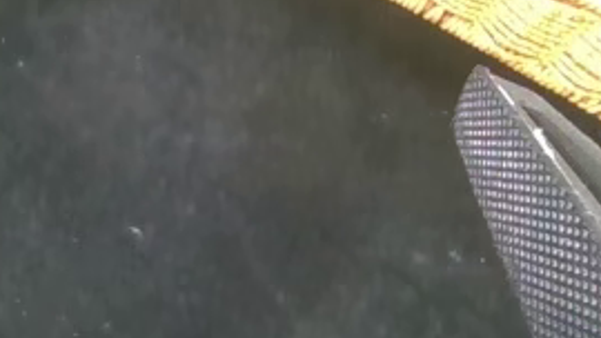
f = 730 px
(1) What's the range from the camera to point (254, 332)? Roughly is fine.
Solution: Approximately 0.28 m
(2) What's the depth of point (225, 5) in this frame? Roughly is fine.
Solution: Approximately 0.32 m
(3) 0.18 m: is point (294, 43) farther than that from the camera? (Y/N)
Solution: Y
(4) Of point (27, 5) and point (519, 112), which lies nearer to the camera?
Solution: Point (519, 112)
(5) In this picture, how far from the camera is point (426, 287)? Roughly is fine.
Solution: Approximately 0.29 m
